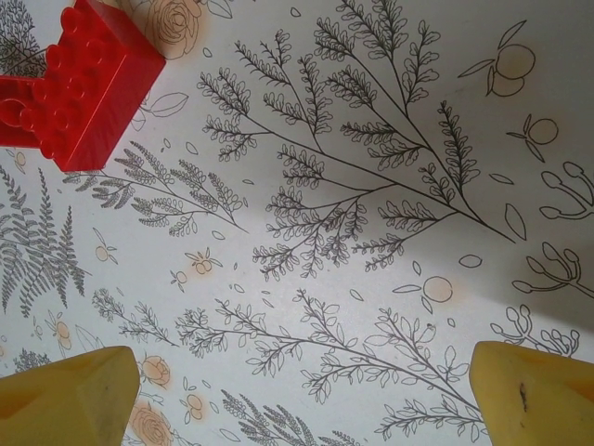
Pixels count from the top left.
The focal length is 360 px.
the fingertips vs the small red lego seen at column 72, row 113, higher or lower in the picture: lower
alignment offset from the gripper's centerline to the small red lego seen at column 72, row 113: left 0.09 m, up 0.05 m
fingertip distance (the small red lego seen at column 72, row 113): 0.13 m
